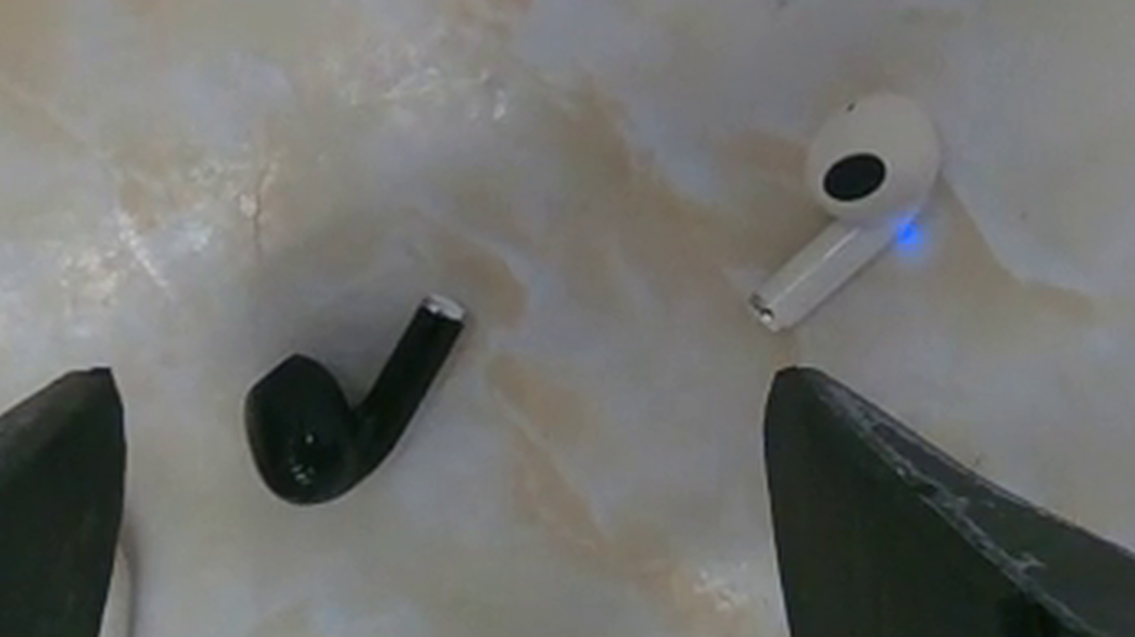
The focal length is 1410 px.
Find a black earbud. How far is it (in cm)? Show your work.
Pixel: (323, 443)
Opposite edges: (251, 454), (439, 373)
Size in the image = sqrt((439 - 251)^2 + (454 - 373)^2) = 205 px
True size ≈ 2.5 cm
Distance = focal length * true size / size in the image = 1410 * 2.5 / 205 = 17.2 cm
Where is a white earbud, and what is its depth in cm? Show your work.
Pixel: (879, 144)
Opposite edges: (752, 307), (920, 112)
Size in the image = sqrt((920 - 752)^2 + (307 - 112)^2) = 257 px
True size ≈ 3.1 cm
Distance = focal length * true size / size in the image = 1410 * 3.1 / 257 = 17.0 cm
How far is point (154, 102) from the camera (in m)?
0.18
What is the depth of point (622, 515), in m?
0.18
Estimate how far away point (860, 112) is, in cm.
16.7
